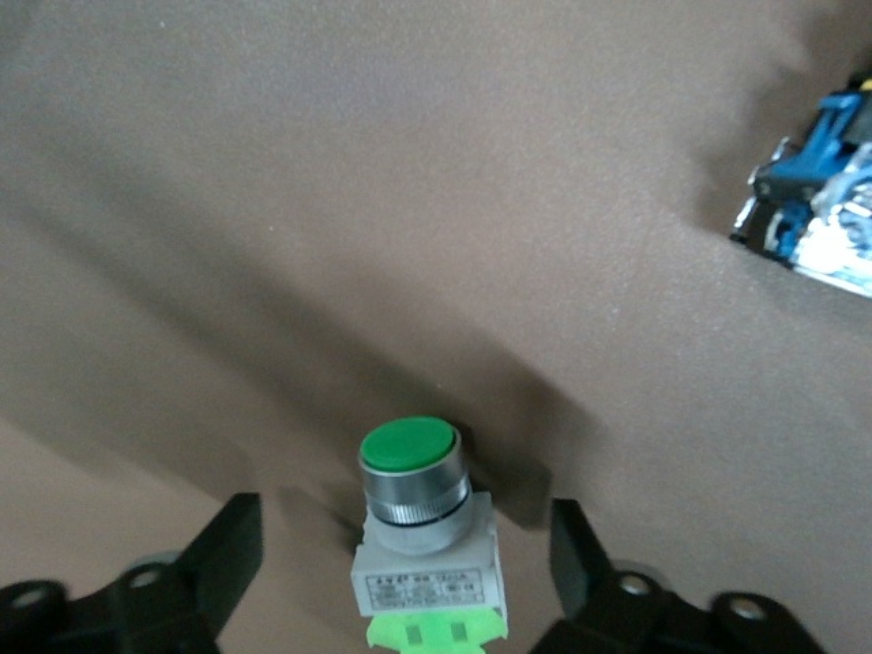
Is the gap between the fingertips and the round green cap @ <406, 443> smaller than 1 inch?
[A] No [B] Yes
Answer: A
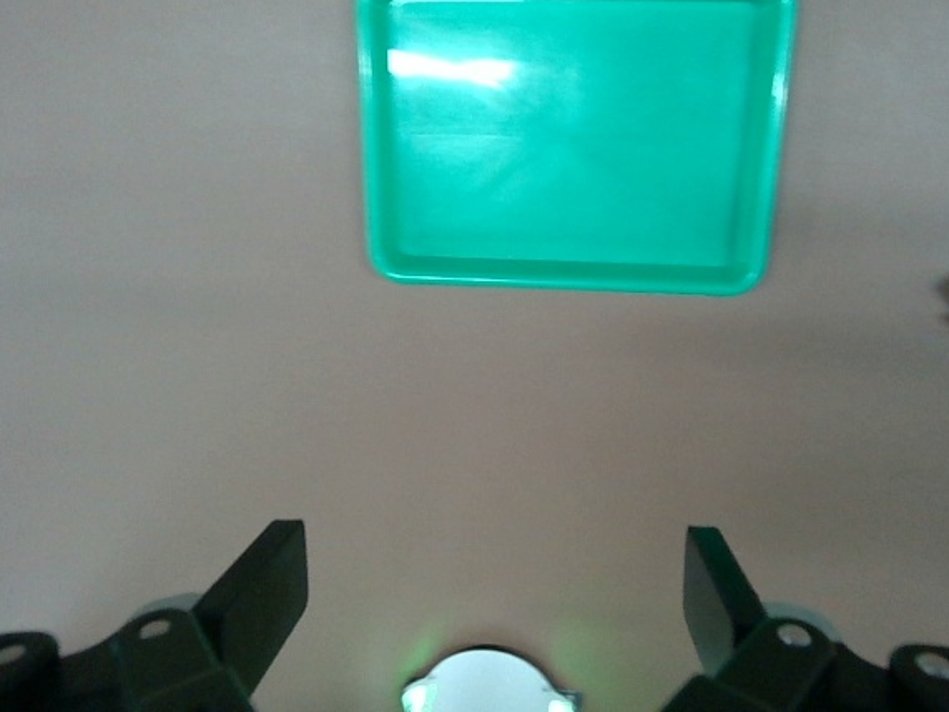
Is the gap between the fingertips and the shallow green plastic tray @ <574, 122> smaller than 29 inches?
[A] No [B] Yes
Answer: B
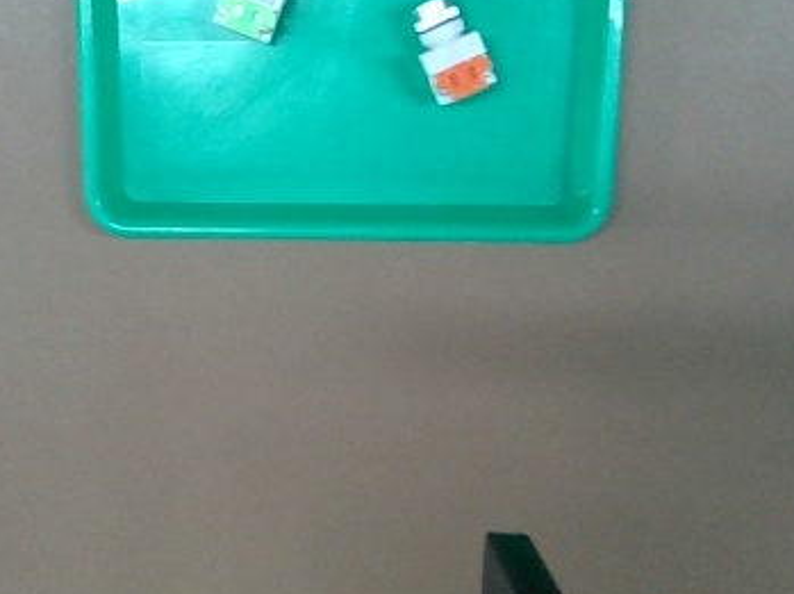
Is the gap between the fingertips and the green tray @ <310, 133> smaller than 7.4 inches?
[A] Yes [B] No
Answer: B
